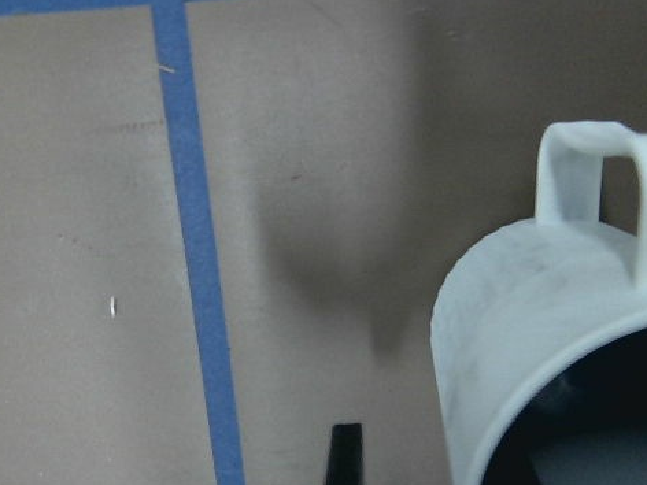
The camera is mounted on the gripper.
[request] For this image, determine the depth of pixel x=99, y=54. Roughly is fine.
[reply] about 19 centimetres
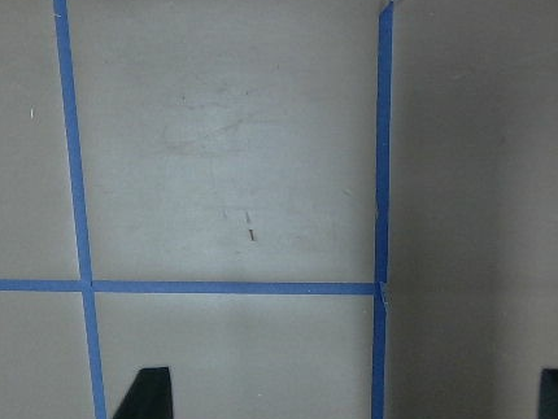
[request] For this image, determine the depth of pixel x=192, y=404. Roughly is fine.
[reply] about 52 centimetres
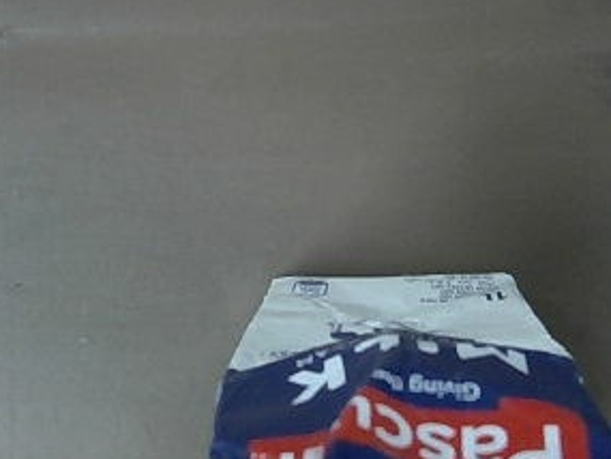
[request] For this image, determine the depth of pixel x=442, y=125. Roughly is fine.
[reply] about 30 centimetres
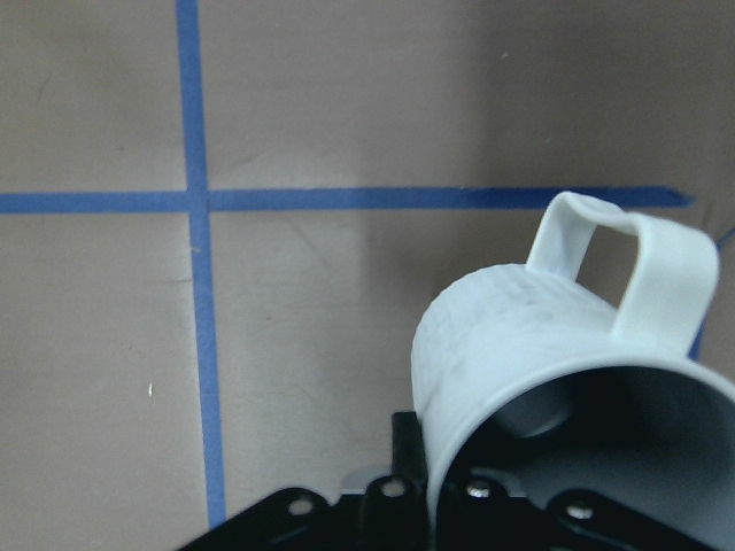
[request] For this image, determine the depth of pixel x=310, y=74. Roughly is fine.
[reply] about 24 centimetres
